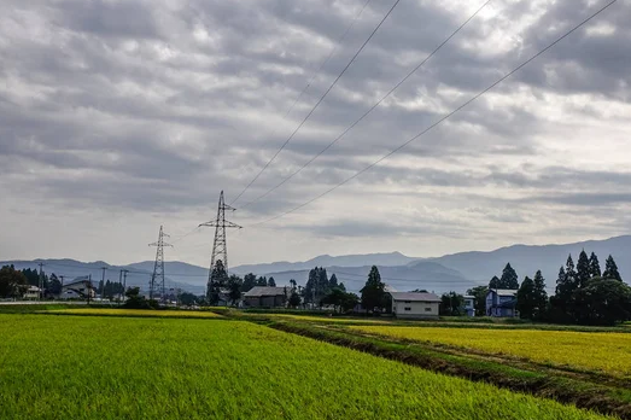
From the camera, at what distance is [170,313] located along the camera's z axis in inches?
3047

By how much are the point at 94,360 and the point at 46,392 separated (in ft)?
21.2

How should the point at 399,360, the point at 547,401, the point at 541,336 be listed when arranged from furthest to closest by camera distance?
1. the point at 541,336
2. the point at 399,360
3. the point at 547,401

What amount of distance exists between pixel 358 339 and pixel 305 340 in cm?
376

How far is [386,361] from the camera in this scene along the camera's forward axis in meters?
22.7

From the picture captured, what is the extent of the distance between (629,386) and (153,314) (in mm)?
60934

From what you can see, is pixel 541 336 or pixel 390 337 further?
pixel 541 336

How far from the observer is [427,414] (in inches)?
463

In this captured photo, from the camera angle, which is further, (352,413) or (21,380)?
(21,380)

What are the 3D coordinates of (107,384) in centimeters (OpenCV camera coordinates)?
(-494, 416, 1490)

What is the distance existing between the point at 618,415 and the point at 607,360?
44.0ft

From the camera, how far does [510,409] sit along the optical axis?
12567mm

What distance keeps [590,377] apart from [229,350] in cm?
1318

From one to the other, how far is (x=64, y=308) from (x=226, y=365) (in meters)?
66.6

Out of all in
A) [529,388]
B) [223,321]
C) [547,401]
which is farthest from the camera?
[223,321]

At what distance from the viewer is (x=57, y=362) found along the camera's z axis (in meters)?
19.0

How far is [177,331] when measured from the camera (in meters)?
38.8

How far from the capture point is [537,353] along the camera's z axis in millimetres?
28538

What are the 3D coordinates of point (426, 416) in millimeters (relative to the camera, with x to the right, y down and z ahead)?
(2084, 3886, 11703)

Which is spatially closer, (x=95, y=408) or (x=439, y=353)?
(x=95, y=408)

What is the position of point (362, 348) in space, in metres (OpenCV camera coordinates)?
(2.41, 7.08, 31.88)

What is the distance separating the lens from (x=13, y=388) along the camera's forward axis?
46.9 feet

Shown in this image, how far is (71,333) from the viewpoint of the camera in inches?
1288
